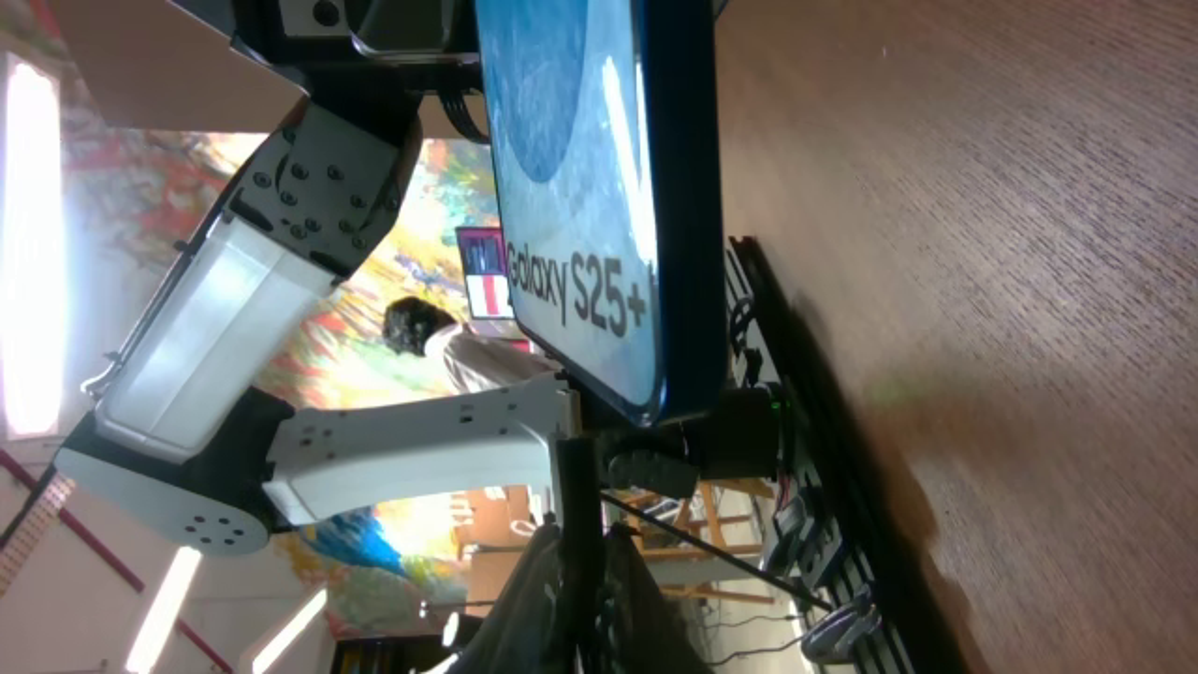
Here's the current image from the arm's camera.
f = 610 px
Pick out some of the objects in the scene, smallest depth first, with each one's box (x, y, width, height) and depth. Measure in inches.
1. fluorescent ceiling light: [0, 56, 67, 380], 86.1 in
2. computer monitor: [455, 227, 60, 93], 99.3 in

